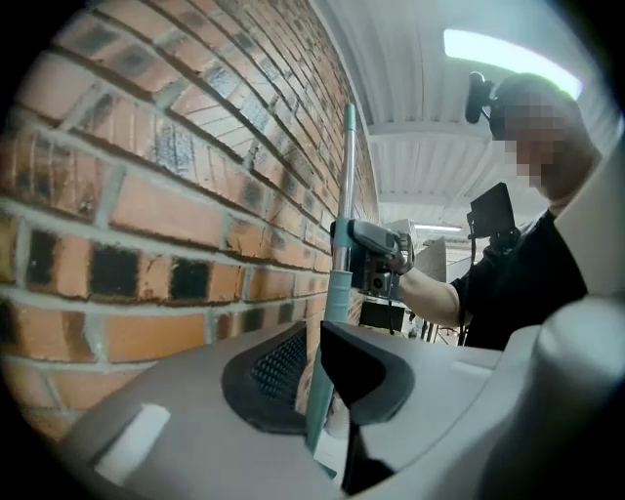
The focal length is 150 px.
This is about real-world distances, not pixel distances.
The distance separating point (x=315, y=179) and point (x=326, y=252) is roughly 21.2 cm.
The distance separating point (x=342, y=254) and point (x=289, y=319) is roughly 20.8 cm.
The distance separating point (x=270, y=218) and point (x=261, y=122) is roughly 15.7 cm.
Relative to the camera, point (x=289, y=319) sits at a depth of 29.7 cm.
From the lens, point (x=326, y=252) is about 44.6 cm away.
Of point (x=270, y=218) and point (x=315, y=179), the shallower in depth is point (x=270, y=218).
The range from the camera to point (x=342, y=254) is 17.5 cm.
